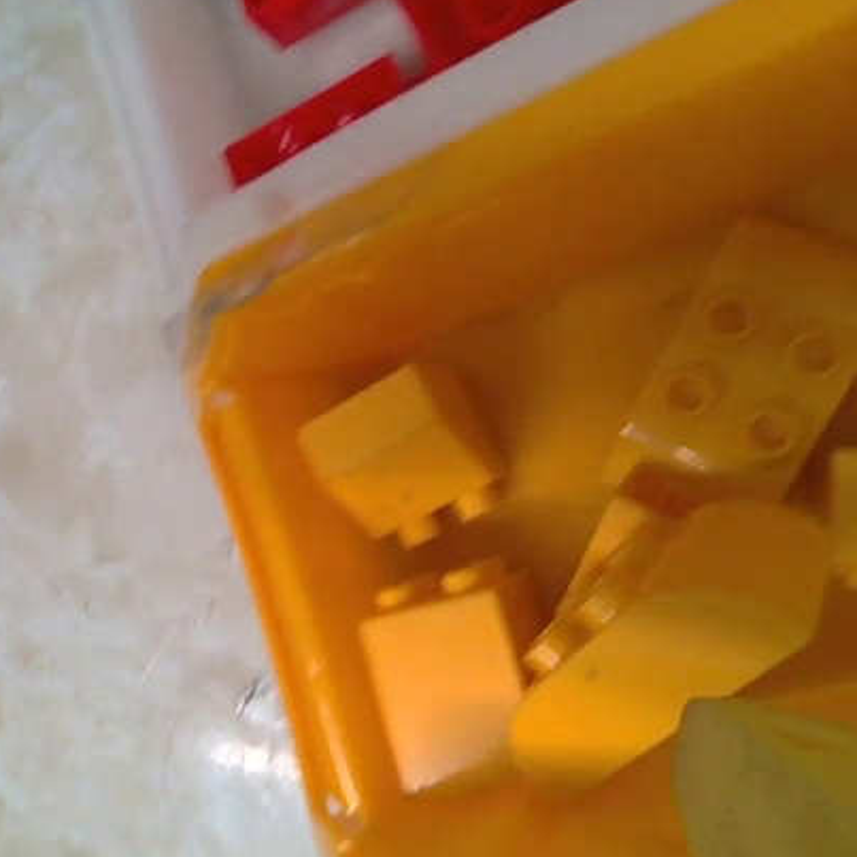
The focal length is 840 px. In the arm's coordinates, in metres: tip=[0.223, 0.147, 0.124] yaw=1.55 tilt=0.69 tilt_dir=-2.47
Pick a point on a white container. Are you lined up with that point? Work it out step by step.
White container: pixel (196, 75)
Spot straight below the gripper: (507, 622)
Offset right in the image ≈ -0.079 m
Offset up in the image ≈ 0.132 m
Image right, in the arm's axes = (cos(yaw), sin(yaw)) = (cos(1.55), sin(1.55)) = (0.021, 1.000)
Image up, in the arm's axes = (-sin(yaw), cos(yaw)) = (-1.000, 0.021)
Move = offset right * image right + offset up * image up = -0.079 * (0.021, 1.000) + 0.132 * (-1.000, 0.021) = (-0.134, -0.076) m
Goal = tip + move = (0.223, 0.147) + (-0.134, -0.076) = (0.089, 0.071) m
Distance to move = sqrt((-0.134)^2 + (-0.076)^2) = 0.154 m
Lined up (within 0.02 m)? 0.154 >= 0.02, so no
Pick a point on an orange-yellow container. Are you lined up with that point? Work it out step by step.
Orange-yellow container: pixel (532, 260)
Spot straight below the gripper: (507, 622)
Offset right in the image ≈ 0.008 m
Offset up in the image ≈ 0.071 m
Image right, in the arm's axes = (cos(yaw), sin(yaw)) = (cos(1.55), sin(1.55)) = (0.021, 1.000)
Image up, in the arm's axes = (-sin(yaw), cos(yaw)) = (-1.000, 0.021)
Move = offset right * image right + offset up * image up = 0.008 * (0.021, 1.000) + 0.071 * (-1.000, 0.021) = (-0.071, 0.009) m
Goal = tip + move = (0.223, 0.147) + (-0.071, 0.009) = (0.152, 0.156) m
Distance to move = sqrt((-0.071)^2 + 0.009^2) = 0.072 m
Lined up (within 0.02 m)? 0.072 >= 0.02, so no
